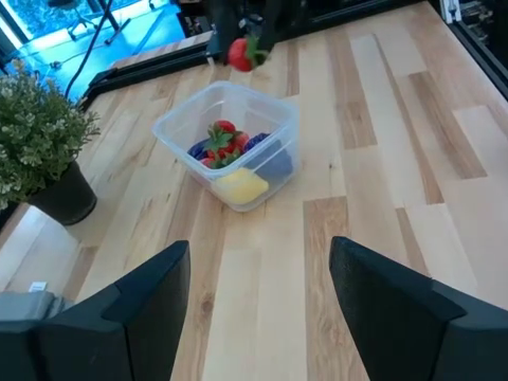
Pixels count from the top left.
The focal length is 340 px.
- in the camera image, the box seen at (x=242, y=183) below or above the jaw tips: above
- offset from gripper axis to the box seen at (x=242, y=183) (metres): 0.006 right; 0.058 down
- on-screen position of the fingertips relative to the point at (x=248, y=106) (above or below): below
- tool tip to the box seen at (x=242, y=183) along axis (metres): 0.248
